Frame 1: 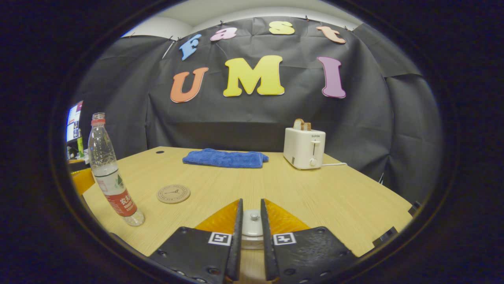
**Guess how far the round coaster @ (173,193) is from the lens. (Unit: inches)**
roughly 10.4 in

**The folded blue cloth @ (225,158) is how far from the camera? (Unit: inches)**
roughly 21.6 in

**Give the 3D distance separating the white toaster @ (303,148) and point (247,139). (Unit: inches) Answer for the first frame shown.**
roughly 13.5 in

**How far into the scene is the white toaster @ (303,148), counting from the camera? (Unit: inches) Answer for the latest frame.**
roughly 17.5 in

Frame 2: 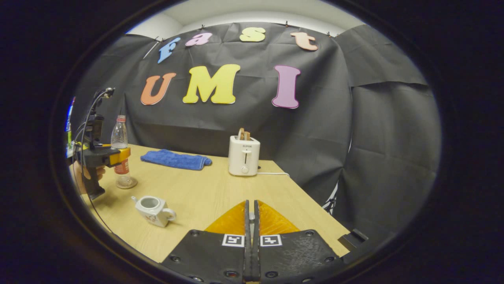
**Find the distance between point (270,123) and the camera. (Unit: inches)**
roughly 27.5 in

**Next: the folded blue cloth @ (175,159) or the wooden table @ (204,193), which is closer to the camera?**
the wooden table

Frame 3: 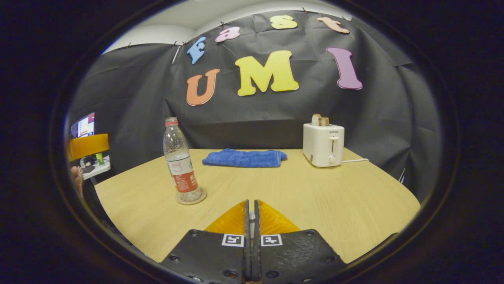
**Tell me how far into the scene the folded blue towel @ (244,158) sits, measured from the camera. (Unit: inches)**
roughly 22.2 in

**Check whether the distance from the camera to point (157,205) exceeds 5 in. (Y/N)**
Y

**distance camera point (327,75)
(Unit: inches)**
roughly 17.2 in

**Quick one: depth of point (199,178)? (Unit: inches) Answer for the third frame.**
roughly 16.4 in

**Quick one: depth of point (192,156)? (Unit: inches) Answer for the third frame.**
roughly 27.5 in

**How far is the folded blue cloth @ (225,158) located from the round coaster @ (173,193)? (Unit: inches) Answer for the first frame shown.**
roughly 12.2 in

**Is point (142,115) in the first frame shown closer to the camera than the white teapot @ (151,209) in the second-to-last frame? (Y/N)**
N

